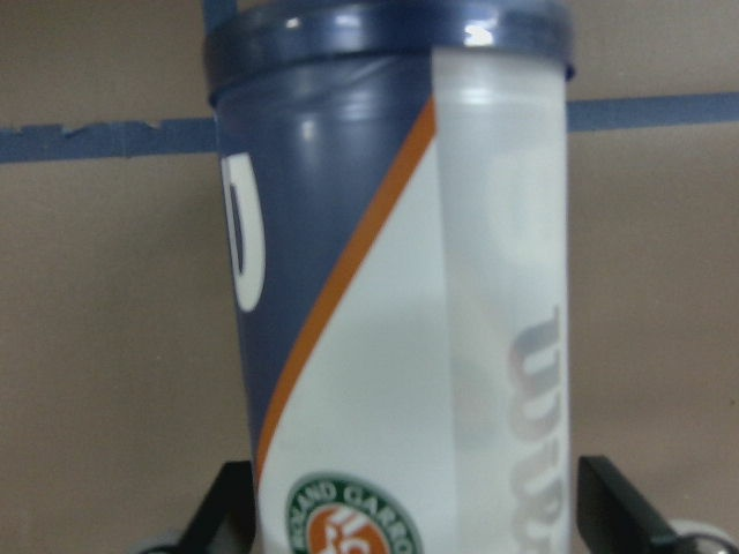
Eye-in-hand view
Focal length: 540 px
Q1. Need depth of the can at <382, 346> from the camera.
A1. The camera is 9.0 cm from the can at <382, 346>.

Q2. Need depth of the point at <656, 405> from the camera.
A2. The camera is 18.6 cm from the point at <656, 405>.

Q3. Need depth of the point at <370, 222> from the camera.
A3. The camera is 8.7 cm from the point at <370, 222>.

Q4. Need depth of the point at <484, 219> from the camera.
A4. The camera is 9.0 cm from the point at <484, 219>.

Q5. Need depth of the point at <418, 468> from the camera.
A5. The camera is 9.3 cm from the point at <418, 468>.

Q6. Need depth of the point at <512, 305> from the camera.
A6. The camera is 9.5 cm from the point at <512, 305>.

